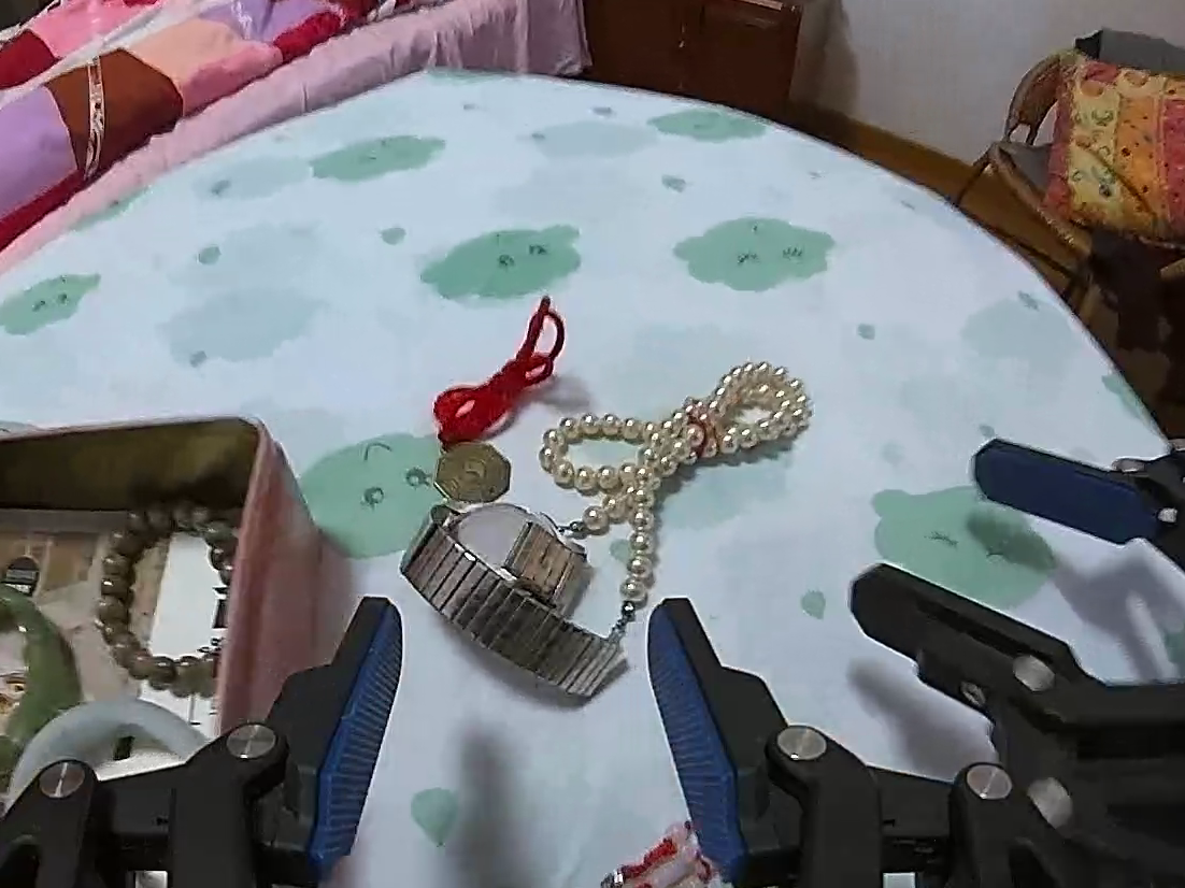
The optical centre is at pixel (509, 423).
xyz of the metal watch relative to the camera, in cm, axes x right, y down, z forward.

(-0.1, 3.3, 15.1)

